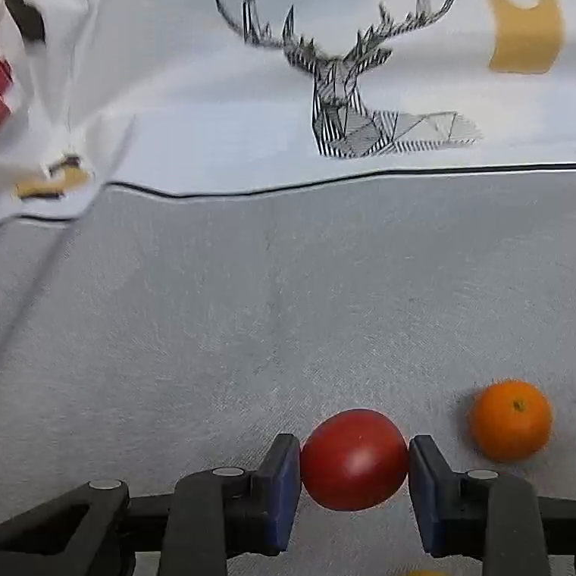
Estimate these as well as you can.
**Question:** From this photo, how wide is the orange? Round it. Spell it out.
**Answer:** four centimetres

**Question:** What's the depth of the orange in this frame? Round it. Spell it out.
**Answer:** twenty-five centimetres

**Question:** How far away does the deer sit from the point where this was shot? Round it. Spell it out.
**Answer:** forty-two centimetres

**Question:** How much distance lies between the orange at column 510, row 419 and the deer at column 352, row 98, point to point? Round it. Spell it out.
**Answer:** twenty-nine centimetres

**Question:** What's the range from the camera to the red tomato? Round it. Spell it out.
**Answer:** fourteen centimetres

